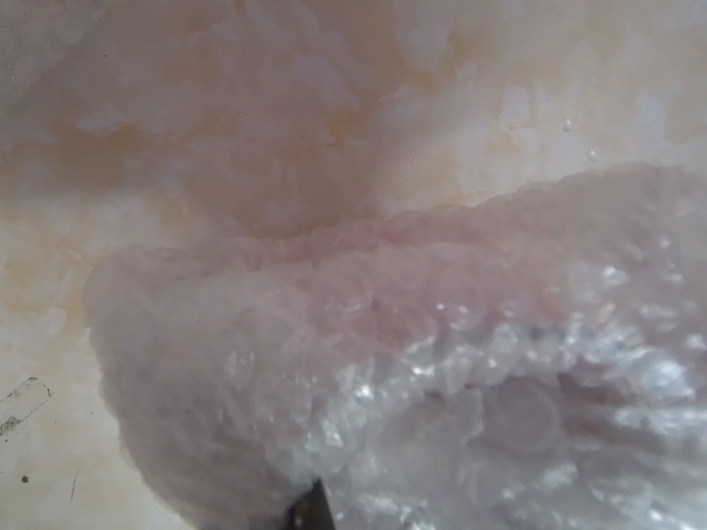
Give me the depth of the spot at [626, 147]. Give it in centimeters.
Depth: 21.7 centimeters.

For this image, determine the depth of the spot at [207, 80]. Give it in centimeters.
14.7 centimeters or so.

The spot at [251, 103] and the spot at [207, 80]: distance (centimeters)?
Around 1.8 centimeters.

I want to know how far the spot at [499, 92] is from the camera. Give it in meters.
About 0.189 meters from the camera.

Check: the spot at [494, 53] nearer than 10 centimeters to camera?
no

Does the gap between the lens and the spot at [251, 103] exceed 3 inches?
yes

